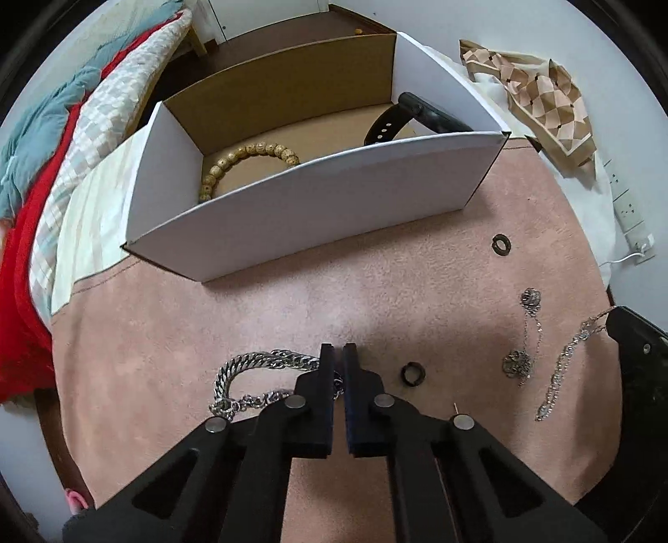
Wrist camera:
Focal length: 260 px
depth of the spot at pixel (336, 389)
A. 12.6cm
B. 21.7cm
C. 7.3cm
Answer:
A. 12.6cm
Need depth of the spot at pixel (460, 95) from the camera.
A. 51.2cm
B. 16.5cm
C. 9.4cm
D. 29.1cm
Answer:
C. 9.4cm
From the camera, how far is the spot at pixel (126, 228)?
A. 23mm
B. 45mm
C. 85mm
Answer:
C. 85mm
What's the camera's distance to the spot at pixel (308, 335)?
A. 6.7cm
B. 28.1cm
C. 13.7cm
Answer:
C. 13.7cm
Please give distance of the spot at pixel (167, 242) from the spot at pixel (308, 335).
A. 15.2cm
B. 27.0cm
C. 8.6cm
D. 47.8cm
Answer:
C. 8.6cm
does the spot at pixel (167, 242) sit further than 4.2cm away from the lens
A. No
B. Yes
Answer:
B. Yes
